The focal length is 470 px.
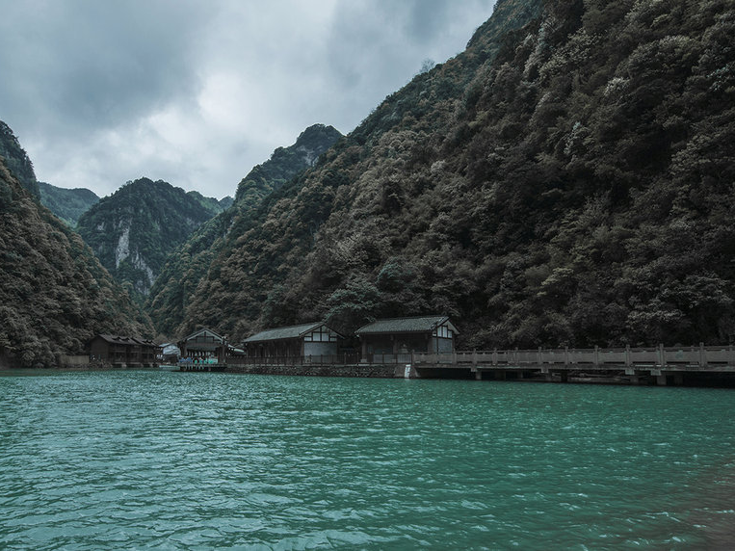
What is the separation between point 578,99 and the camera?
4365cm

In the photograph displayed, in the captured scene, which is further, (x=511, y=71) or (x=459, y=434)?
(x=511, y=71)

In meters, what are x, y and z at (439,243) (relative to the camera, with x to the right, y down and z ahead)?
(7.80, -3.47, 50.57)

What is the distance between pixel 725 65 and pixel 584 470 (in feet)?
110

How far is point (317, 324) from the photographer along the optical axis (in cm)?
5052

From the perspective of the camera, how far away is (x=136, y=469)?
905 centimetres

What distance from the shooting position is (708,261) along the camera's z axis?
26045 mm

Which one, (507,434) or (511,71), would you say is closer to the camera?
(507,434)

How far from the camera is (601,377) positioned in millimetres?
29450

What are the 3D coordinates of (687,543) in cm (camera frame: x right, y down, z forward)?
(358, 300, 525)

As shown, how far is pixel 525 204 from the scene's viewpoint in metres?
44.2

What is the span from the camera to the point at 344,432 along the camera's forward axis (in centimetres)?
1316

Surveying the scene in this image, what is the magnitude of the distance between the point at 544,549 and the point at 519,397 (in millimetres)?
17636

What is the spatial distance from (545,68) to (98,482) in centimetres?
5582

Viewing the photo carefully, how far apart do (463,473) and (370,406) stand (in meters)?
11.4

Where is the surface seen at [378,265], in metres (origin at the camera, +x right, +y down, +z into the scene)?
(1.27, -1.20, 55.68)

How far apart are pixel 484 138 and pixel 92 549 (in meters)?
55.8

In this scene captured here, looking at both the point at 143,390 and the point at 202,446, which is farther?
the point at 143,390

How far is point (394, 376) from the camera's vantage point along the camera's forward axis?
129ft

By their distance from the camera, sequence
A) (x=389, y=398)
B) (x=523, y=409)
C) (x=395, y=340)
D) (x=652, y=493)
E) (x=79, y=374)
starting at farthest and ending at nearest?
(x=79, y=374)
(x=395, y=340)
(x=389, y=398)
(x=523, y=409)
(x=652, y=493)

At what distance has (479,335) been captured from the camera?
1567 inches

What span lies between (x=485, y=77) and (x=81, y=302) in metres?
71.2

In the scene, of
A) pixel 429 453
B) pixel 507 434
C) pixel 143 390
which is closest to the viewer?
pixel 429 453
